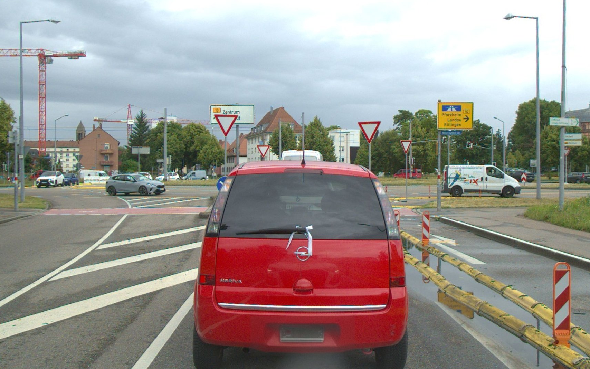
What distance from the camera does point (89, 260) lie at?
10.3 metres

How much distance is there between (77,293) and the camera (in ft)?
24.1

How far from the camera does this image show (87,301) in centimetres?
682

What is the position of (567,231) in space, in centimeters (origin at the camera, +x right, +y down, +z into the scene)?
(688, 112, 1394)

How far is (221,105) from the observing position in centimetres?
2307

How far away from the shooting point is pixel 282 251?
3920mm

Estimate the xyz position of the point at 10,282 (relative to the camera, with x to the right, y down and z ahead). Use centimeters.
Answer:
(-425, 139, 846)

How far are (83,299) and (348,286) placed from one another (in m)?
4.38

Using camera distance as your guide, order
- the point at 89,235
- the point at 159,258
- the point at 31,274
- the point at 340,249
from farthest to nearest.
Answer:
the point at 89,235 > the point at 159,258 > the point at 31,274 > the point at 340,249

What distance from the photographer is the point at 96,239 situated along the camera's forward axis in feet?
44.7

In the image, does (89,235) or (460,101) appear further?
(460,101)

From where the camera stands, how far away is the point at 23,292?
24.9ft

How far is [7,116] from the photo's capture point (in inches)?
1373

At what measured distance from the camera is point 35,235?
50.8 ft

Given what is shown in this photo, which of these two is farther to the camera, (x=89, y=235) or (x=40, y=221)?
(x=40, y=221)

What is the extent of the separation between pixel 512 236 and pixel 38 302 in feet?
34.3

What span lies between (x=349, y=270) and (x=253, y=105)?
1990 centimetres

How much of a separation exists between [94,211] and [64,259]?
14.7m

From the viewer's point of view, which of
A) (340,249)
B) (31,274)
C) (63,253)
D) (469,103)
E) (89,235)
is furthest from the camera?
(469,103)

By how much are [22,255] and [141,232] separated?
3948 mm

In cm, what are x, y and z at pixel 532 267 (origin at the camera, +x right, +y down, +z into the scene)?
(403, 135, 942)

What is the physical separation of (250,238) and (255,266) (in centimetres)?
19

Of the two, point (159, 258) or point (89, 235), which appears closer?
point (159, 258)
